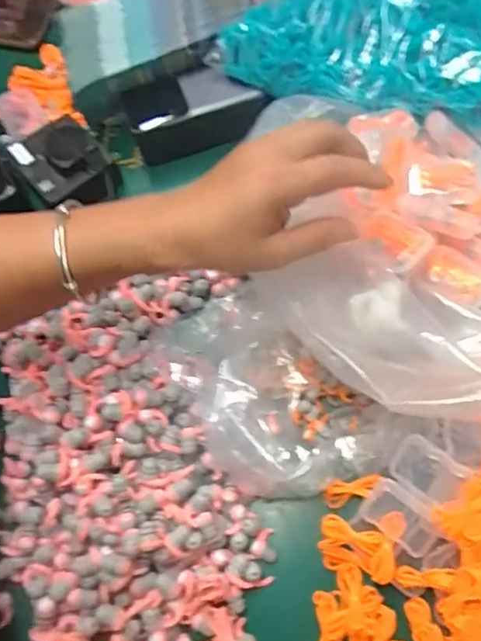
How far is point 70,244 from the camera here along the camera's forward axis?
33.4 centimetres

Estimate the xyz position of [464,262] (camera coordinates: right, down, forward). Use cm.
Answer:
(16.4, -4.2, 38.5)

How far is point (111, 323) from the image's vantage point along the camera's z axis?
1.554ft

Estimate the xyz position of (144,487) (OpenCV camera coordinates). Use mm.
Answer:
(-67, 122, 409)

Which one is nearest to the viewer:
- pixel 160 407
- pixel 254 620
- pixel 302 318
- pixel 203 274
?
pixel 302 318

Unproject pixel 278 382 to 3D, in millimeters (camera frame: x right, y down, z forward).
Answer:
(31, 51, 440)

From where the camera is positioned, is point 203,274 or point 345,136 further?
point 203,274

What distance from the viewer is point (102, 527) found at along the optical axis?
0.40m

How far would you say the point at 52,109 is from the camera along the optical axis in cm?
58.2

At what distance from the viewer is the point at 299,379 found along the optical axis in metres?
0.43

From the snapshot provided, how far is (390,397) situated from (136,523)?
0.662ft

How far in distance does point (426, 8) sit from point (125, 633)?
1.749ft

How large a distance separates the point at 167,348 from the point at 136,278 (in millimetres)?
82

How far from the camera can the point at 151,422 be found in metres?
0.43

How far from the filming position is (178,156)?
55.7cm

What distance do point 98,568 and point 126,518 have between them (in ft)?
0.12

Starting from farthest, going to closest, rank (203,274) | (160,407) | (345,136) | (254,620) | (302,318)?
(254,620), (203,274), (160,407), (302,318), (345,136)

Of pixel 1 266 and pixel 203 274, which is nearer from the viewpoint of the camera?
pixel 1 266

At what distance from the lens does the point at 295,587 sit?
623 mm

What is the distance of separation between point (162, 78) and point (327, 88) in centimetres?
15.4

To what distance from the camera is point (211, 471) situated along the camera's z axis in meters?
0.43

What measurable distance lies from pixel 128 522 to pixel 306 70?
1.282 feet

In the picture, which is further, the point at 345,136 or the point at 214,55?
the point at 214,55
